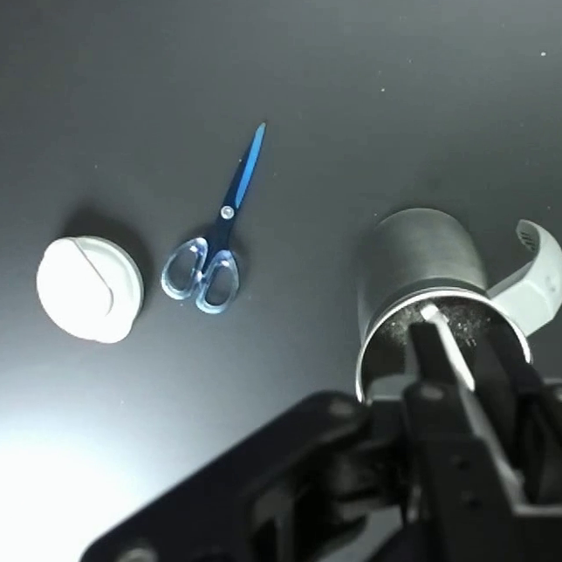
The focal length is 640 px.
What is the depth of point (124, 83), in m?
0.501
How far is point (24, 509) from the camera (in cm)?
61.7
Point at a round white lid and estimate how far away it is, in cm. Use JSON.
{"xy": [89, 277], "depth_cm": 53.0}
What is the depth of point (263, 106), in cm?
50.0
